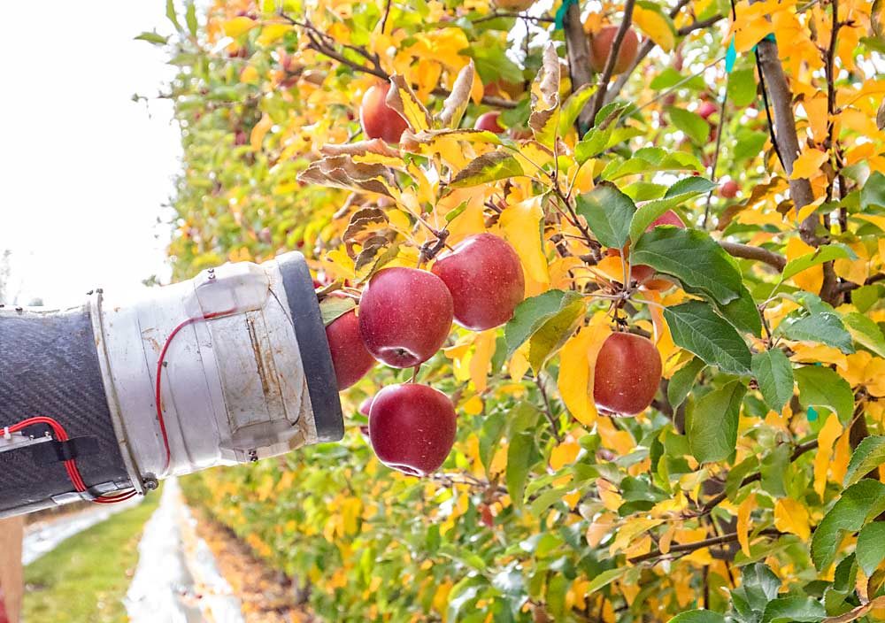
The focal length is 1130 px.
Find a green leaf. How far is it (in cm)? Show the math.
Pixel: (690, 261)
Edges: (641, 237), (742, 288)
Span in pixels = √((742 - 641)² + (288 - 237)²) = 113 px
Physical span ≈ 8.6 cm
Depth = focal length × physical span / span in pixels = 1130 × 8.6 / 113 = 86.0 cm
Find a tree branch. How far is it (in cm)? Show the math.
Pixel: (698, 544)
Edges: (627, 560), (781, 532)
Span in pixels = √((781 - 627)² + (560 - 532)²) = 157 px
Physical span ≈ 18.2 cm
Depth = focal length × physical span / span in pixels = 1130 × 18.2 / 157 = 131.0 cm
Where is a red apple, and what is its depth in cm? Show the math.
Pixel: (404, 316)
Edges: (391, 365), (417, 269)
Span in pixels = √((417 - 391)² + (365 - 269)²) = 99 px
Physical span ≈ 7.8 cm
Depth = focal length × physical span / span in pixels = 1130 × 7.8 / 99 = 89.0 cm
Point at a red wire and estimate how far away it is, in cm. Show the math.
Pixel: (159, 378)
Edges: (163, 472), (191, 318)
Span in pixels = √((191 - 163)² + (472 - 318)²) = 157 px
Physical span ≈ 11.7 cm
Depth = focal length × physical span / span in pixels = 1130 × 11.7 / 157 = 84.2 cm
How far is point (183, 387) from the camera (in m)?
0.847
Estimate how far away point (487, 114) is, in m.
1.526
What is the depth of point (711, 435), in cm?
98.4
